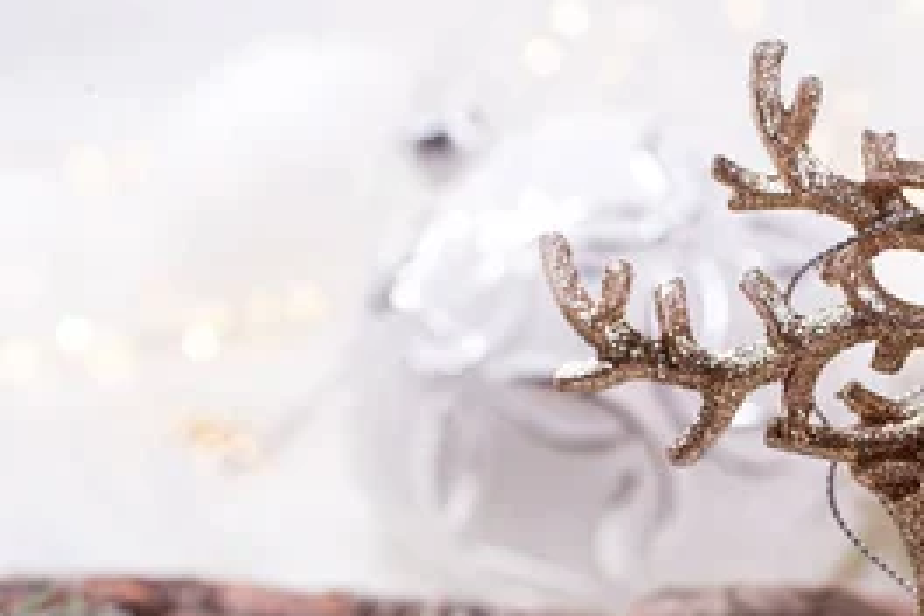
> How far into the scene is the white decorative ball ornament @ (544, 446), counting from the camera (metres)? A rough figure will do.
0.59 metres
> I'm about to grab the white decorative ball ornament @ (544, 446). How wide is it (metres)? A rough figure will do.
0.09 metres
